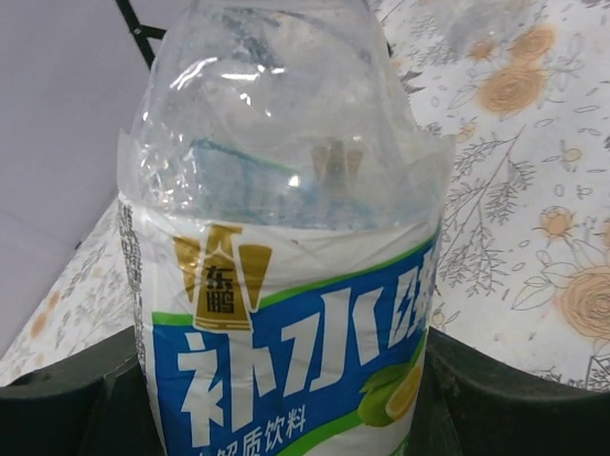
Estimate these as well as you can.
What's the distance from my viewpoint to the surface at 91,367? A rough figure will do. The camera is 8 centimetres from the surface at 91,367.
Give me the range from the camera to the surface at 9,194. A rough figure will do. The surface at 9,194 sits about 57 centimetres away.
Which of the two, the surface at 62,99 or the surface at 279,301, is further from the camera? I think the surface at 62,99.
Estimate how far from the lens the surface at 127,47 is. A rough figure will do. Somewhere near 60 centimetres.
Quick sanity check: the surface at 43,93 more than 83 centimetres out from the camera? no
